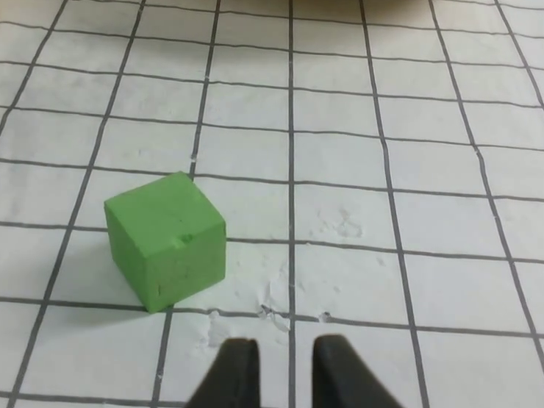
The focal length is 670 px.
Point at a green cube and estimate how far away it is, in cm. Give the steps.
Pixel: (166, 225)
Opposite edges: (142, 186), (195, 292)
Span in the image = sqrt((195 - 142)**2 + (292 - 186)**2) = 119 px
Actual span ~ 4.7 cm
Depth = focal length * actual span / span in the image = 670 * 4.7 / 119 = 26.5 cm
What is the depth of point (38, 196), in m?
0.30
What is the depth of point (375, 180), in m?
0.32
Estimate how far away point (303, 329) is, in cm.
25.8
